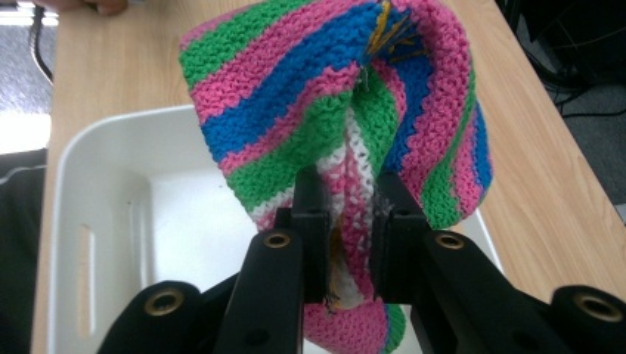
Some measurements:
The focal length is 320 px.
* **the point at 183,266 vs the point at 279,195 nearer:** The point at 279,195.
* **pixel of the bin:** 96,183
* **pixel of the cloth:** 347,126
